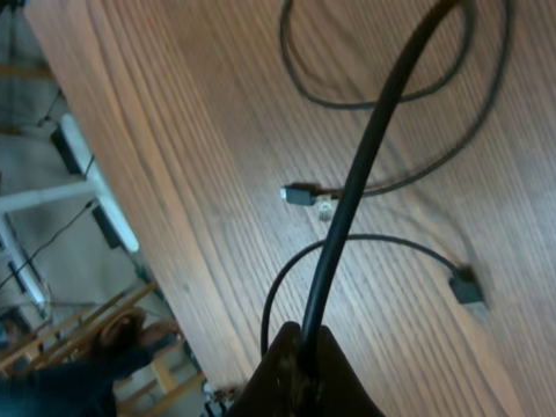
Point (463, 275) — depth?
221 mm
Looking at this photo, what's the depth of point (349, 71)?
227 mm
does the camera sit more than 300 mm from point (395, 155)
no
